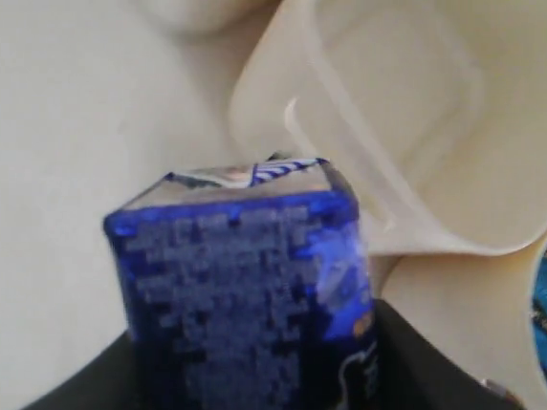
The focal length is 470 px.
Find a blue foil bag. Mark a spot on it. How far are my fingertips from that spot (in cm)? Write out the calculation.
Where the fingertips would meet: at (272, 331), depth ≈ 12.0 cm
Blue foil bag: at (241, 260), depth ≈ 7.5 cm
Forward = object depth − fingertip depth = 7.5 − 12.0 = -4.5 cm
Right of the fingertips ≈ -0.5 cm
Down from the fingertips ≈ -2.3 cm
Total distance = √(forward² + right² + down²) = √((-4.5)² + (-0.5)² + (-2.3)²) = 5.1 cm
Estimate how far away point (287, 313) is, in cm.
7.8
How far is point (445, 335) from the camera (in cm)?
26.8
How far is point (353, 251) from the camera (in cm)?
7.9
